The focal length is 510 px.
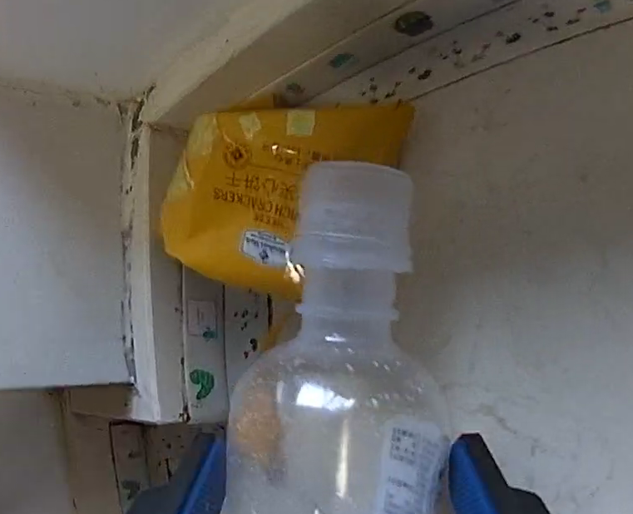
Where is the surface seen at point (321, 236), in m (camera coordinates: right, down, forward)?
(0.001, -0.005, 0.113)

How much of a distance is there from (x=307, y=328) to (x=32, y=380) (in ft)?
0.303

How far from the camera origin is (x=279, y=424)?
0.103 metres

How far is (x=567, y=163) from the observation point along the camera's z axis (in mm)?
110

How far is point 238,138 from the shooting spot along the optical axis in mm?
129

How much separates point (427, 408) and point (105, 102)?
0.494ft

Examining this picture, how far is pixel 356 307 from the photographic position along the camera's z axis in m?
0.111

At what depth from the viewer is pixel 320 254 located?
0.113 meters

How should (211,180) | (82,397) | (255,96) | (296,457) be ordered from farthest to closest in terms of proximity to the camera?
(82,397) > (255,96) > (211,180) > (296,457)

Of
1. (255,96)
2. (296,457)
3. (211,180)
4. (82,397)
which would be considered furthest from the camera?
(82,397)

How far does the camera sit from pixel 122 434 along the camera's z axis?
225mm

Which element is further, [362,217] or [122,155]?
[122,155]

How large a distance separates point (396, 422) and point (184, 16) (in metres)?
0.123

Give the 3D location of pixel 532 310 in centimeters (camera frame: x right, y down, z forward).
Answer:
(5.1, 1.2, 11.3)

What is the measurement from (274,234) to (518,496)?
8.5 cm

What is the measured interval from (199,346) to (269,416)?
2.74 inches

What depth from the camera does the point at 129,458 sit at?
224 millimetres

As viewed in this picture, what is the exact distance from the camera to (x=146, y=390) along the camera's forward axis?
158 mm

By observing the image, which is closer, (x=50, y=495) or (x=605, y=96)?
(x=605, y=96)

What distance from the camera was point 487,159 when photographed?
0.408 ft

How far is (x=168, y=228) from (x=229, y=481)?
7.6cm

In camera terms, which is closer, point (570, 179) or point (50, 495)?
point (570, 179)

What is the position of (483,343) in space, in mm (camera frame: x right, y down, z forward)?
(42, 21, 121)
